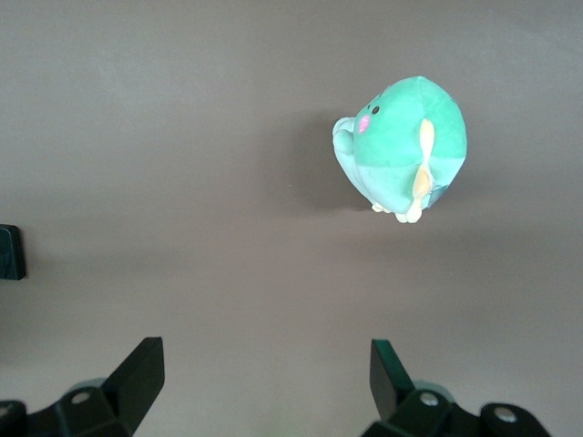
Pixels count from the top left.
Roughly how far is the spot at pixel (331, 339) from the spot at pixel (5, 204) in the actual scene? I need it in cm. 52.6 centimeters
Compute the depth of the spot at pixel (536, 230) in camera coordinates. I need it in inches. 19.9 inches
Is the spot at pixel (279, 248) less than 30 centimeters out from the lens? No
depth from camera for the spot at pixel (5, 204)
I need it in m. 0.508 meters
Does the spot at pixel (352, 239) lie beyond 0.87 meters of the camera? No
